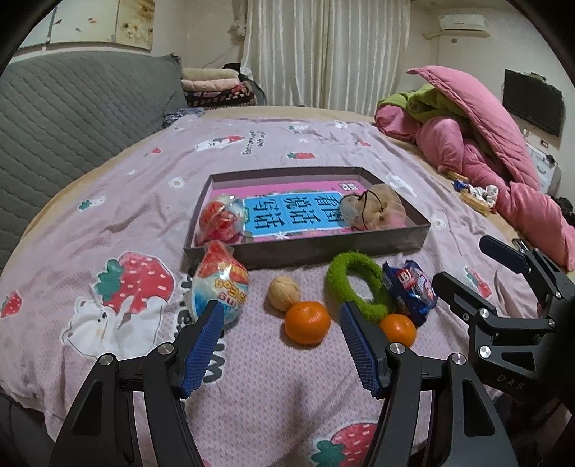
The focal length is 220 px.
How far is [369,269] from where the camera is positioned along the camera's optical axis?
0.22 m

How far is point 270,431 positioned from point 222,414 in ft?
0.12

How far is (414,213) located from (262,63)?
9.005ft

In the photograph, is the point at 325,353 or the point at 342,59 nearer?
the point at 325,353

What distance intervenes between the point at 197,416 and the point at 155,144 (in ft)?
2.70

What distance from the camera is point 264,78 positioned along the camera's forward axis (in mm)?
2109

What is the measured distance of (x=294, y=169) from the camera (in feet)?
1.33

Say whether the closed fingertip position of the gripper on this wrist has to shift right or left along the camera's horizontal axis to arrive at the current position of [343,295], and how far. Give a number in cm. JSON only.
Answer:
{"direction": "right", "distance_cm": 5.3}

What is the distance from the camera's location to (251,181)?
399 mm

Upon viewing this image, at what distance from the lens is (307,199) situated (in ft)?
1.16

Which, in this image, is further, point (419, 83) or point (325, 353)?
point (419, 83)

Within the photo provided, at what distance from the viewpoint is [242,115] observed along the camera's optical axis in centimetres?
110.8

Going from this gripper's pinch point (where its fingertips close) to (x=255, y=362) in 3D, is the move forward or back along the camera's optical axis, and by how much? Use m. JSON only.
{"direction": "forward", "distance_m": 0.028}

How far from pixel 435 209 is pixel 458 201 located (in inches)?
4.24

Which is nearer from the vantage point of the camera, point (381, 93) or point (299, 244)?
point (299, 244)

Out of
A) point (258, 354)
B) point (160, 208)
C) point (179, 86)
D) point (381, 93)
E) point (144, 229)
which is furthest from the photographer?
point (381, 93)

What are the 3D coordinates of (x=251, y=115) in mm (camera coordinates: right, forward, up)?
(-184, 1099, 749)

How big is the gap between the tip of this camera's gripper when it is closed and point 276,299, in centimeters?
6.3

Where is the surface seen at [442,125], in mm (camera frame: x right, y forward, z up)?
(535, 521, 407)

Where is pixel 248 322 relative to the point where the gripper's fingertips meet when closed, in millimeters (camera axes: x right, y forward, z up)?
(-32, 60, -34)

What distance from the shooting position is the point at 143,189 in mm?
374

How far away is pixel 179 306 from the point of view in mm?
190

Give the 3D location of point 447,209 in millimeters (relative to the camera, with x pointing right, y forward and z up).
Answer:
(329, 355, 73)

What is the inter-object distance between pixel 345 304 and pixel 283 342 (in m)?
0.09

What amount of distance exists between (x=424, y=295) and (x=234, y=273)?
174 millimetres

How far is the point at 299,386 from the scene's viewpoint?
144mm

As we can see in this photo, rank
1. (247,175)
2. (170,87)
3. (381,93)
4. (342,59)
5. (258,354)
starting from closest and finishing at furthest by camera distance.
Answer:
(258,354) < (247,175) < (170,87) < (342,59) < (381,93)
